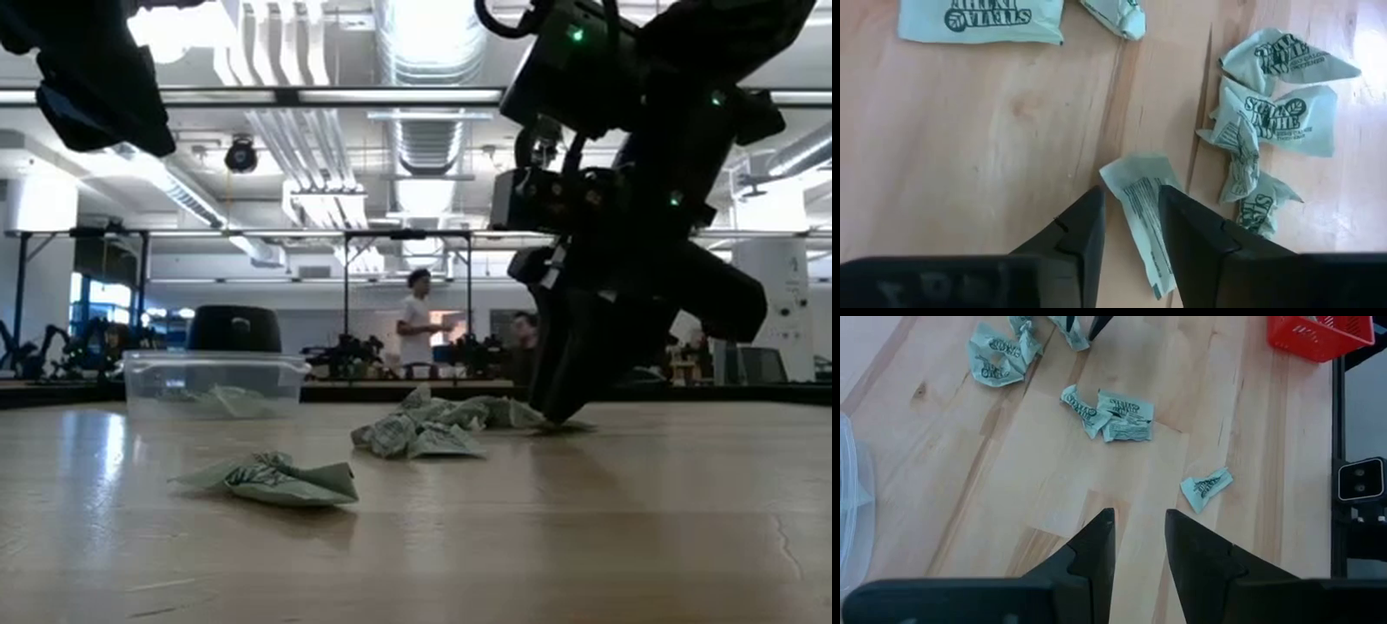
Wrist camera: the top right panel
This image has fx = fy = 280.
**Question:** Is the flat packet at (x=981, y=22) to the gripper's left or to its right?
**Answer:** It's left for the flat packet at (x=981, y=22).

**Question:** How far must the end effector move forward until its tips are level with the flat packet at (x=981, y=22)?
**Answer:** Approx. 22mm.

